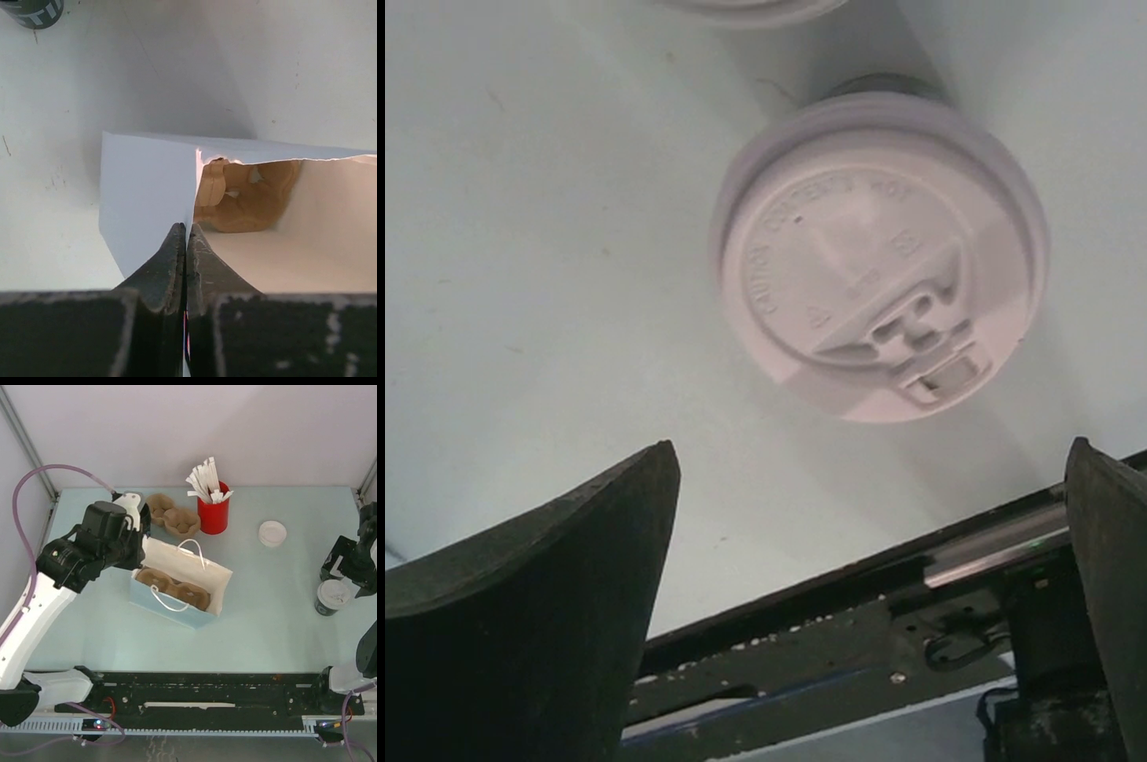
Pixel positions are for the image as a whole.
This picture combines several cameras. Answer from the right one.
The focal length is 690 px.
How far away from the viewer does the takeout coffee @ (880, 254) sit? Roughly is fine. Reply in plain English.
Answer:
0.17 m.
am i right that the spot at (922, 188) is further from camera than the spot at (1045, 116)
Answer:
no
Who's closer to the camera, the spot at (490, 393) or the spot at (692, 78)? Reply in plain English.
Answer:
It's the spot at (692, 78).
